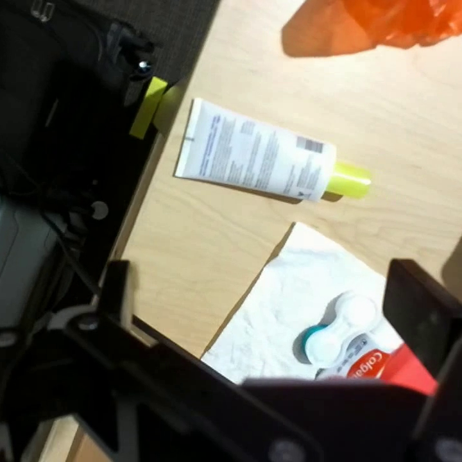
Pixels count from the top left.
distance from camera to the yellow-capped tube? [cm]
30.5 cm
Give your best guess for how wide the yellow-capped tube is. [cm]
4.4 cm
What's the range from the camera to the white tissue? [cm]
35.3 cm
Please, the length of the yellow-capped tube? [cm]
12.7 cm
